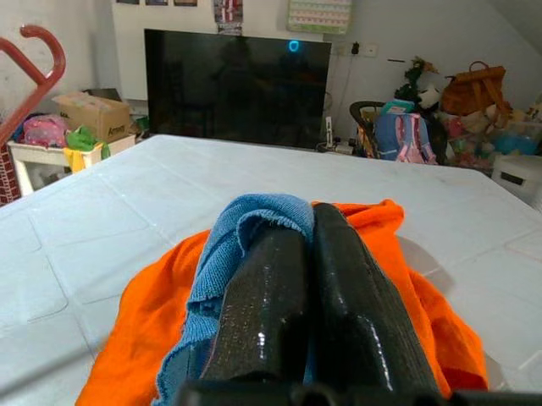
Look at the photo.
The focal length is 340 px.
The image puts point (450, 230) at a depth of 19 inches.
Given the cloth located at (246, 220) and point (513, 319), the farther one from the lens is point (513, 319).
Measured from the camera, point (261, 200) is 3 inches away.
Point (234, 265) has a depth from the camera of 3 inches.
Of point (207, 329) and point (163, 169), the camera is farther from point (163, 169).
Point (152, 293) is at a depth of 9 inches.
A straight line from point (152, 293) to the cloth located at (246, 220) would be 6 inches long.
